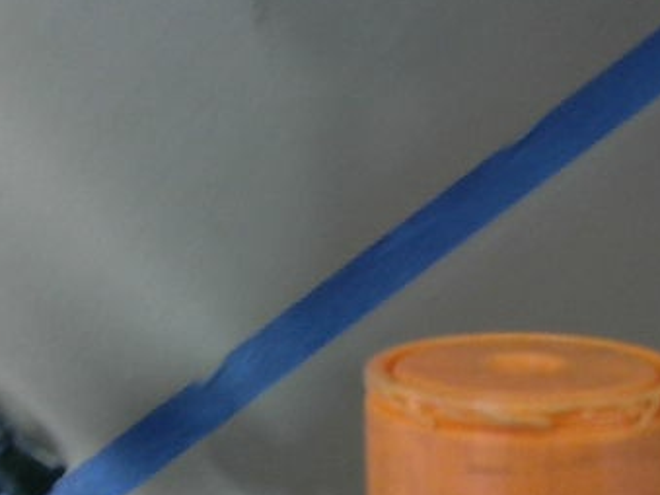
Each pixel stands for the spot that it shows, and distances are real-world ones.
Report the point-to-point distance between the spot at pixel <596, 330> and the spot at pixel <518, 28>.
0.060 m
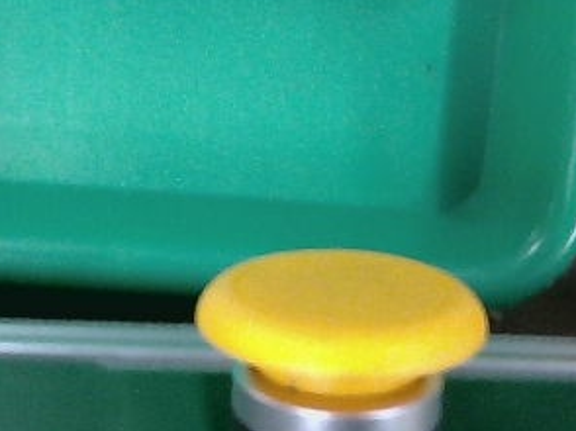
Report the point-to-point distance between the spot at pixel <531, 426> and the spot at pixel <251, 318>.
0.073 m
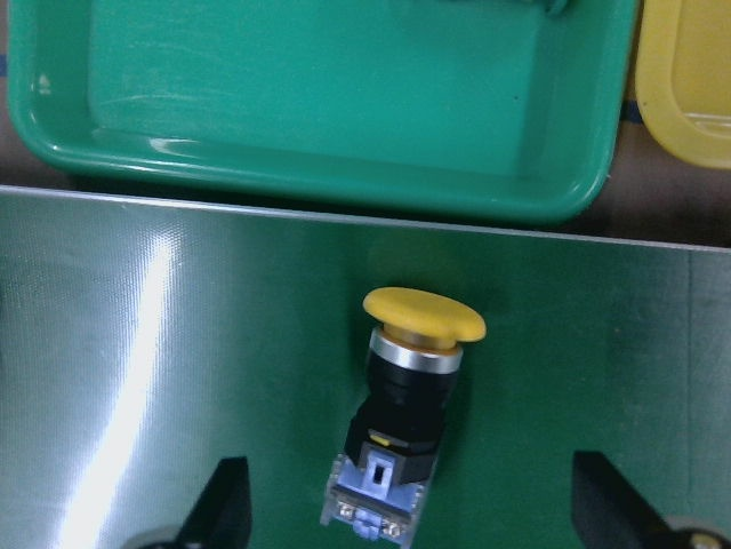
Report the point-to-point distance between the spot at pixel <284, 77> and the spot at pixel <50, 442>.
0.176 m
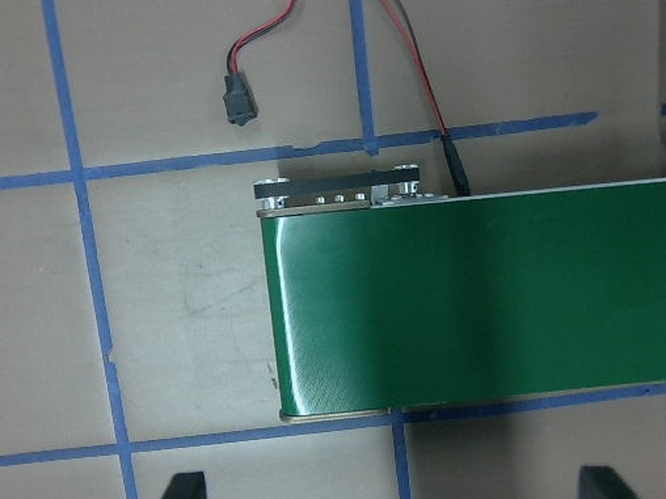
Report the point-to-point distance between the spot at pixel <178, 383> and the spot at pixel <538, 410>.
0.313 m
